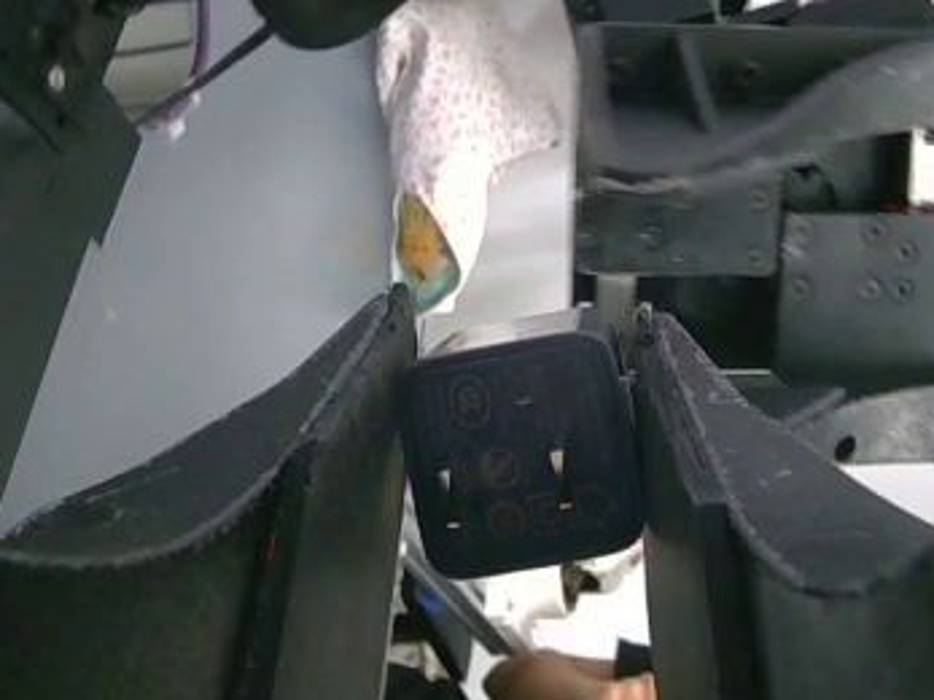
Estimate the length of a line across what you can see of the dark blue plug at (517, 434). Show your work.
Physical size ≈ 2.7 cm
Edges: (501, 342), (542, 567)
Apparent size = √((542 − 501)² + (567 − 342)²) = 229 px
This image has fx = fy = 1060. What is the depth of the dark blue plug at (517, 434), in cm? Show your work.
Distance from the camera = focal length × physical size / apparent size = 1060 × 2.7 / 229 = 12.5 cm
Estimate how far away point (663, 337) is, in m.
0.128
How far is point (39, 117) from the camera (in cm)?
43.3
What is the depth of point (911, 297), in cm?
26.3
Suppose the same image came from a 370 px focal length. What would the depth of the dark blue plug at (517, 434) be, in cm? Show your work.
Distance from the camera = focal length × physical size / apparent size = 370 × 2.7 / 229 = 4.4 cm
